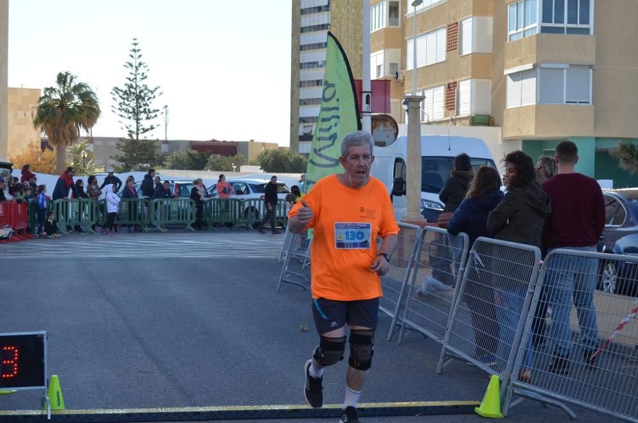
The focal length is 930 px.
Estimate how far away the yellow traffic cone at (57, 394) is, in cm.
650.0
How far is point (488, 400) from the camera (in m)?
6.648
